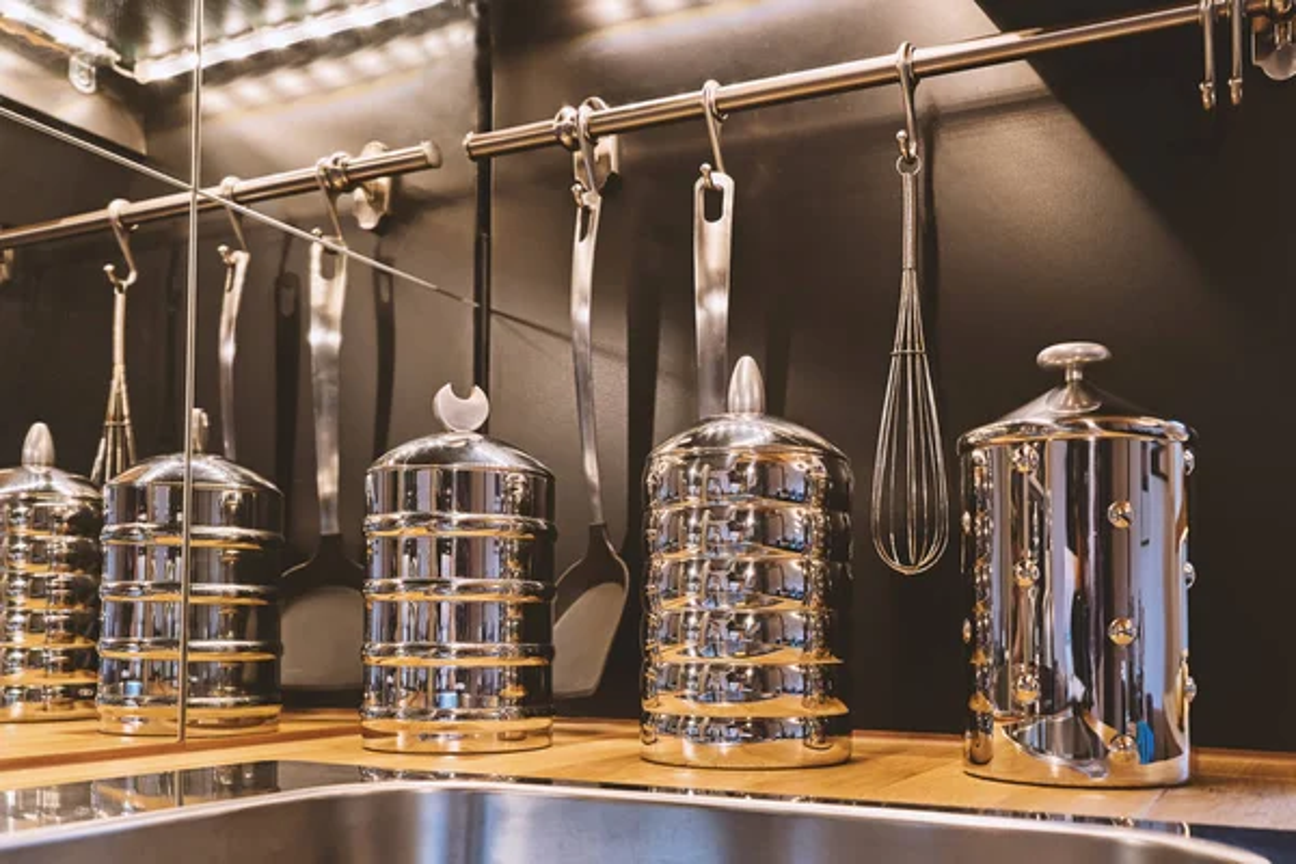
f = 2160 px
how wide is the stainless steel canister at (x=1076, y=590), more than 14 centimetres?
No
Report the depth value at the stainless steel canister at (x=1076, y=590). (Unit: centimeters)
The stainless steel canister at (x=1076, y=590) sits about 98.6 centimetres away.
What distance is the jar lid at (x=1074, y=407) from the camera at (centimeters)?
Roughly 99.7 centimetres.
What's your best estimate of how long the jar lid at (x=1074, y=407) is (centimeters)?
It's about 10.5 centimetres long.
